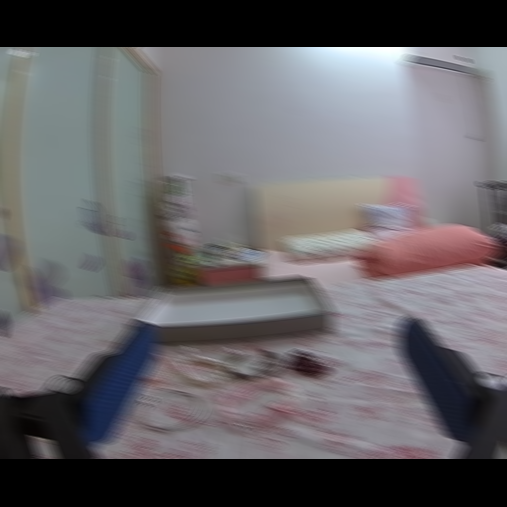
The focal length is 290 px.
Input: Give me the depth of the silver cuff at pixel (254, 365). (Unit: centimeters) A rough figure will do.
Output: Around 37 cm
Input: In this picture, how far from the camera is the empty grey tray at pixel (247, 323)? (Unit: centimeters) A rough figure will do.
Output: Around 43 cm
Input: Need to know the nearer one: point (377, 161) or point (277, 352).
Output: Point (277, 352)
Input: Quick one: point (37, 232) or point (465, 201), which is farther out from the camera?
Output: Point (465, 201)
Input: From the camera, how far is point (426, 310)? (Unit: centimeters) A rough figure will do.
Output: Around 44 cm
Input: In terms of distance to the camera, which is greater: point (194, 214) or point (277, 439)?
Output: Point (194, 214)
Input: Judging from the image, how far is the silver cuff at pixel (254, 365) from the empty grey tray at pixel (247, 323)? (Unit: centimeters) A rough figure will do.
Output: Around 7 cm
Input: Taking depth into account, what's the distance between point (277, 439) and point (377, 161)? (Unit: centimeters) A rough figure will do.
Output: Around 260 cm
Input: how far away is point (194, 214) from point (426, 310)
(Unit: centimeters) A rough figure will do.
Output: Around 227 cm
